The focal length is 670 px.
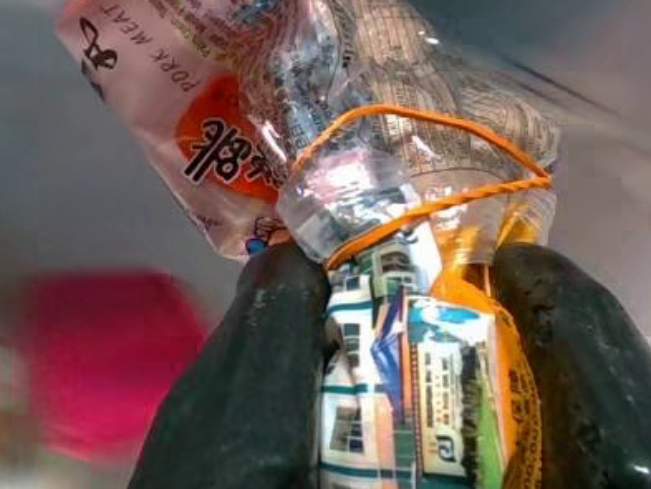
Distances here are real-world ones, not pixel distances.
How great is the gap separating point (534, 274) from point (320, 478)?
32 mm

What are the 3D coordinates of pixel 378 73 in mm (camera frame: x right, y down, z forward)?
(7, -24, 92)

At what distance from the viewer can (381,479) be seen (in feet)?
0.21

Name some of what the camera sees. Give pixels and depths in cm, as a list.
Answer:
- snack bag [325,138]: 8.7 cm

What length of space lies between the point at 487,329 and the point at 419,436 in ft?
0.04

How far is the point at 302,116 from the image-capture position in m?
0.09

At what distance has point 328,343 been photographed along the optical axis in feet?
0.24

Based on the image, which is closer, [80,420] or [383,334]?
[383,334]

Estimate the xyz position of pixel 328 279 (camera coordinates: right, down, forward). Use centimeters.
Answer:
(0.0, 0.4, 8.2)

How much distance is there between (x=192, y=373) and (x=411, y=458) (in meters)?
0.02

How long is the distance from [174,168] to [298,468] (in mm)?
59

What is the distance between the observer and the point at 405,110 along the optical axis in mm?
87

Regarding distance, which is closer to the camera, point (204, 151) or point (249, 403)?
point (249, 403)

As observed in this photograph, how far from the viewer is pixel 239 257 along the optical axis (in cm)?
10.9

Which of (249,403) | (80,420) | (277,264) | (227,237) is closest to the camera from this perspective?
(249,403)

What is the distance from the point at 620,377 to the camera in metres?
0.06

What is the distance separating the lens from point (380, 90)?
0.295ft

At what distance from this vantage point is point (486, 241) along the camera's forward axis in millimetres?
85
